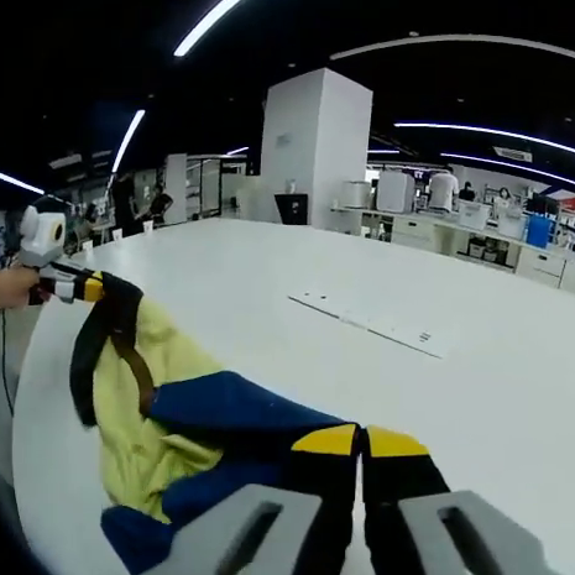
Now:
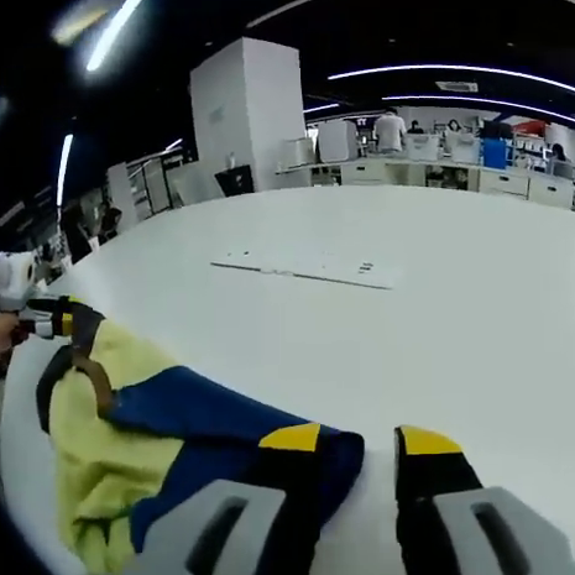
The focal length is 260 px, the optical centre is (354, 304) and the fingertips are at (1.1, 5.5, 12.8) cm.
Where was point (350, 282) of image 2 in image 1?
[410, 346]
